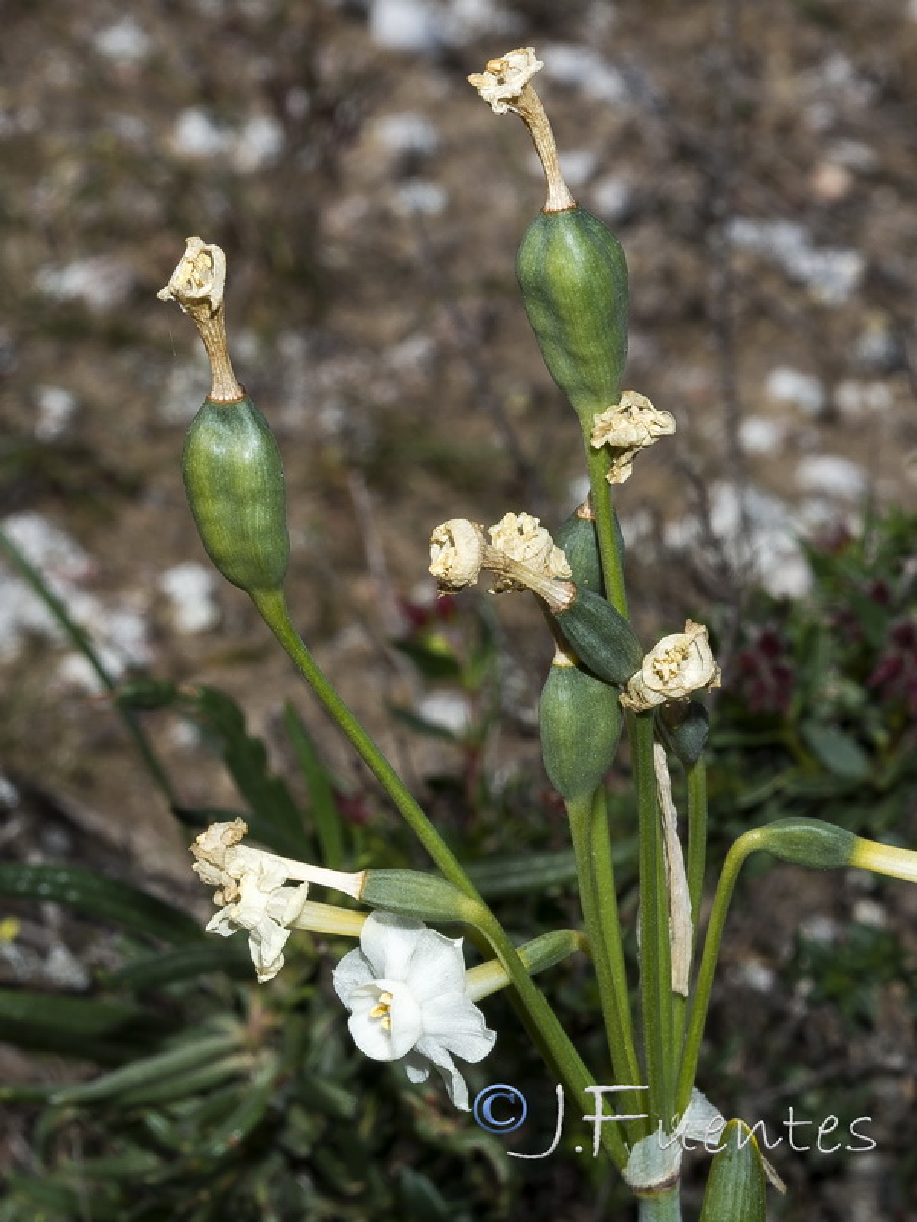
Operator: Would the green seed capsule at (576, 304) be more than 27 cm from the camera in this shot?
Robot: no
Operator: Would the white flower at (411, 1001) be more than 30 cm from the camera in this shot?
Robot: no
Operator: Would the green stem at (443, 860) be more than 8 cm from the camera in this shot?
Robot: yes
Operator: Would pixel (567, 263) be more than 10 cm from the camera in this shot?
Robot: yes
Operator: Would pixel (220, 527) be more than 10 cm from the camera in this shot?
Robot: yes
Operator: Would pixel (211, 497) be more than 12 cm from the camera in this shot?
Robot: yes
